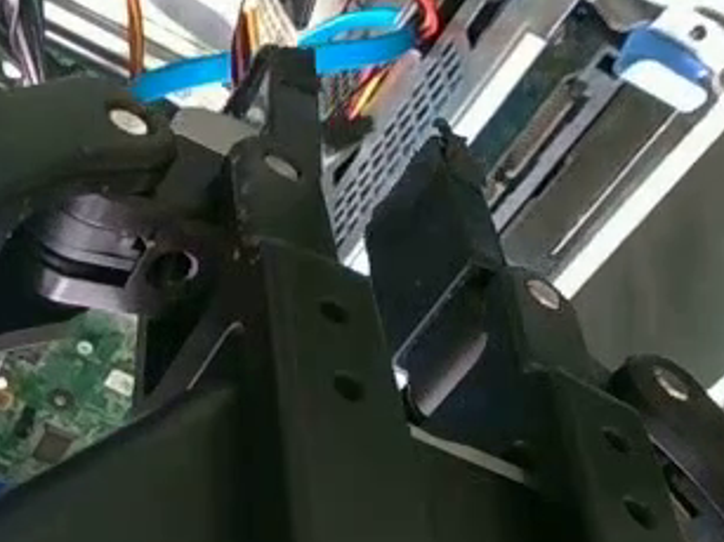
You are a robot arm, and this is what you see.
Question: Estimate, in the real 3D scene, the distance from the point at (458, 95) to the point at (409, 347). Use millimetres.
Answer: 90

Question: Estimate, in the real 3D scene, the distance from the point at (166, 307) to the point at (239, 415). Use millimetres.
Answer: 38

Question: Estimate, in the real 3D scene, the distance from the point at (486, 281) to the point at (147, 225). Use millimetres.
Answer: 48

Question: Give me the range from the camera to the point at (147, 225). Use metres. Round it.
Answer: 0.11

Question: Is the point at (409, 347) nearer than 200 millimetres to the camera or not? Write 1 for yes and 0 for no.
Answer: 1

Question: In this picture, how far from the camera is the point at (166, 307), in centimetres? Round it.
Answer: 12

